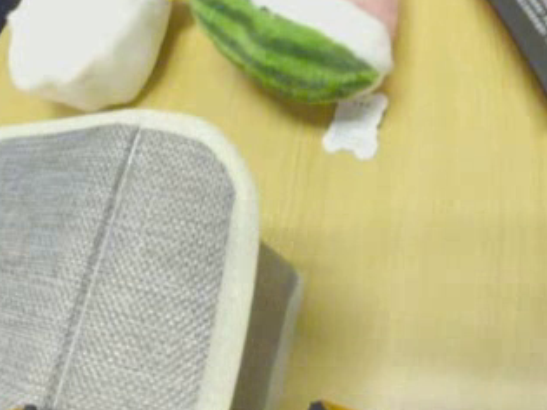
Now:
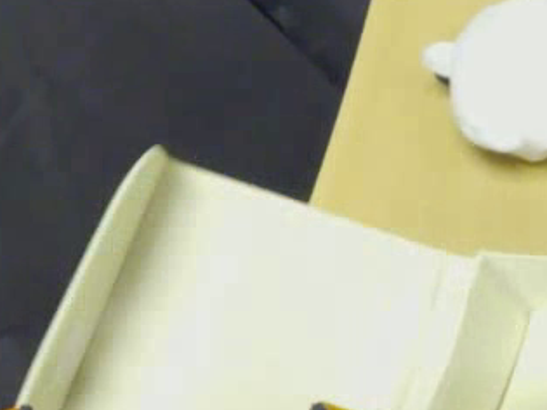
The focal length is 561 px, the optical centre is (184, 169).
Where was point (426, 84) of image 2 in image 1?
hidden
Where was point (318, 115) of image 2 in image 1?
hidden
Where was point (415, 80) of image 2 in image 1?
hidden
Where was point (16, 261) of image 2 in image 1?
out of view
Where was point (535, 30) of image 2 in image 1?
out of view
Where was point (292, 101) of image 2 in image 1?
out of view
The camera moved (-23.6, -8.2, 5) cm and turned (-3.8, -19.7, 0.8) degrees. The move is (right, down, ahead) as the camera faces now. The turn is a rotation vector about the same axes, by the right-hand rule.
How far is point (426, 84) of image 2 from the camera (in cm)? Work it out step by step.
In image 1: hidden, so can't triangulate
Depth by eye ≈ 60.2 cm
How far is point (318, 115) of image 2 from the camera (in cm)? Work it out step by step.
In image 1: hidden, so can't triangulate
Depth by eye ≈ 104.2 cm
